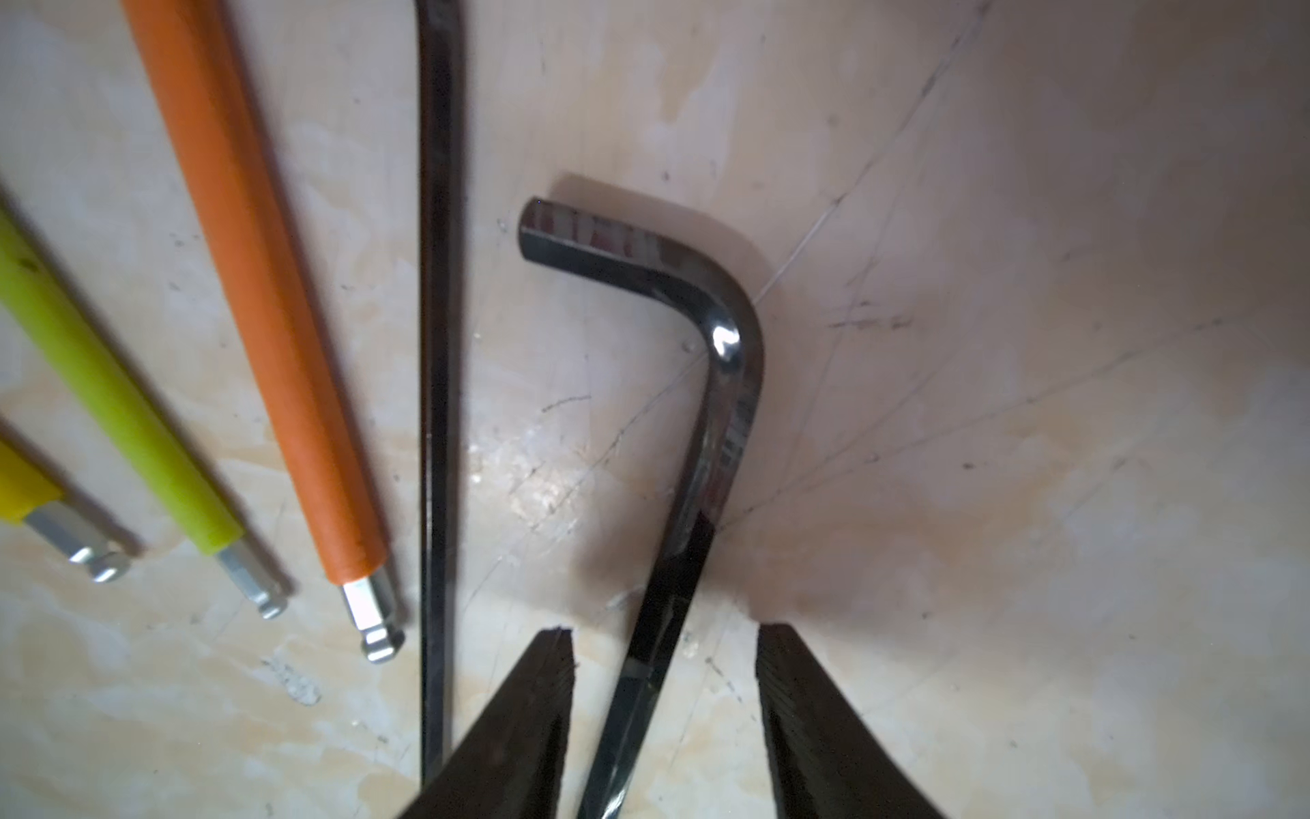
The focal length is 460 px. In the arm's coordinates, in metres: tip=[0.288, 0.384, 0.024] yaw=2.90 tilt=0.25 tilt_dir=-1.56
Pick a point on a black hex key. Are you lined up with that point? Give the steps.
Black hex key: at (738, 370)
Where the gripper would land: (659, 647)
Gap right in the image ~ 0.014 m
Gap up in the image ~ 0.058 m
Image right, in the arm's axes = (cos(yaw), sin(yaw)) = (cos(2.90), sin(2.90)) = (-0.971, 0.239)
Image up, in the arm's axes = (-sin(yaw), cos(yaw)) = (-0.239, -0.971)
Move = gap right * image right + gap up * image up = 0.014 * (-0.971, 0.239) + 0.058 * (-0.239, -0.971) = (-0.027, -0.053) m
Goal = tip + move = (0.288, 0.384) + (-0.027, -0.053) = (0.261, 0.331) m
Distance to move = sqrt((-0.027)**2 + (-0.053)**2) = 0.059 m
Lined up (within 0.02 m)? 0.059 >= 0.02, so no
